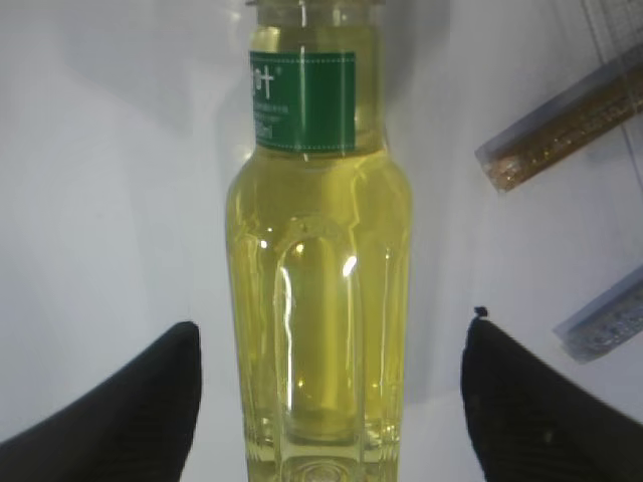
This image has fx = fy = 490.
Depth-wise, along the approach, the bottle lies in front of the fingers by 33 mm.
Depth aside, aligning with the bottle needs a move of 4 mm left and 18 mm up.
